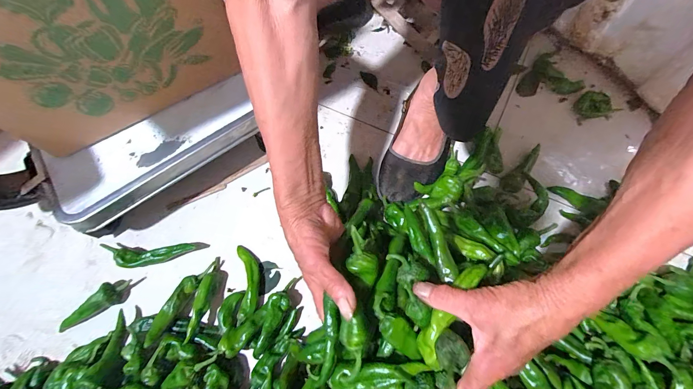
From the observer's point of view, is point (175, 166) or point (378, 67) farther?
point (378, 67)

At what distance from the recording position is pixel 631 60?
1.659 feet

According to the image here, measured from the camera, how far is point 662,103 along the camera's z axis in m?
0.479

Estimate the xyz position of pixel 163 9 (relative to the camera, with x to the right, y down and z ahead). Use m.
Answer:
(-0.210, -0.213, 0.347)

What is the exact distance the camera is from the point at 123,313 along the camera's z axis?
0.416 metres

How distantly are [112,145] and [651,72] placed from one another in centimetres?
83.5

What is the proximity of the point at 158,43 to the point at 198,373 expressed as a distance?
0.399m

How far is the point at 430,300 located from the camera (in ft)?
0.928

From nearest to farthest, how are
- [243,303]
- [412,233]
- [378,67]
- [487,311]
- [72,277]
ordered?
[487,311], [412,233], [243,303], [72,277], [378,67]

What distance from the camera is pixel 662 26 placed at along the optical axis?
44.9 cm

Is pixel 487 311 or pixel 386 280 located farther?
pixel 386 280

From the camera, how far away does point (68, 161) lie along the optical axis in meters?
0.416

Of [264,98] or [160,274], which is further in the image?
[160,274]

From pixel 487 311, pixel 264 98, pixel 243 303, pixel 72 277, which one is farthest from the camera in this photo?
pixel 72 277

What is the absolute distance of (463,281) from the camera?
0.960ft

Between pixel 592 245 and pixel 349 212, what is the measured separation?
0.932ft

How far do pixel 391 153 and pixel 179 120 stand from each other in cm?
31.8

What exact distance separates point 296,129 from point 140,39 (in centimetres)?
23.5

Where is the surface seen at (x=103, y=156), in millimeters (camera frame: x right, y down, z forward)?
(-340, -53, 423)

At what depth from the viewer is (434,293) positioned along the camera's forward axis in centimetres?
28.4

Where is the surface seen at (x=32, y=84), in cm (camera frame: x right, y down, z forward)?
(-35.0, -12.3, 33.7)

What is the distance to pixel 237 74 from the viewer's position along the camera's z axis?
0.461m

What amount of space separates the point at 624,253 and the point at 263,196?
1.417ft
